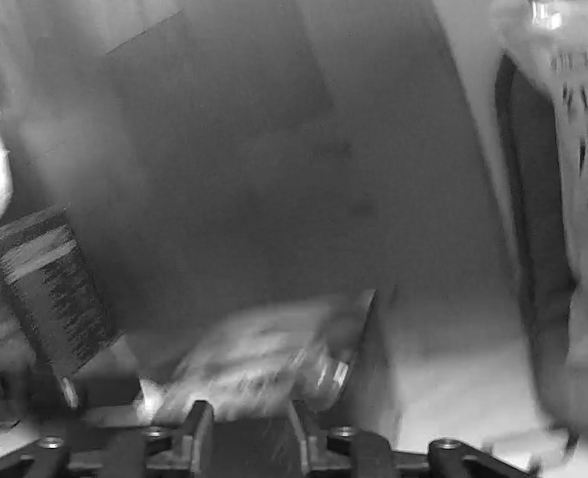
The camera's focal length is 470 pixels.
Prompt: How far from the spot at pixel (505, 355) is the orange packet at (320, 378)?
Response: About 18.8 cm.

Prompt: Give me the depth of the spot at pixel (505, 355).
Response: About 31.5 cm.

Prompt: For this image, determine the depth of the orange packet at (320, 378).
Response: About 19.9 cm.

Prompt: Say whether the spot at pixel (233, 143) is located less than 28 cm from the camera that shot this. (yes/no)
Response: No.

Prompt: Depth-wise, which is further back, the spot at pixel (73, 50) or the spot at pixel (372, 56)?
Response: The spot at pixel (73, 50).

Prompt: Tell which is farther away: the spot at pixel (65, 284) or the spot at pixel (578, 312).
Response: The spot at pixel (65, 284).

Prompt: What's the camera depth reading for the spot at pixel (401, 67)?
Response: About 30.4 cm.

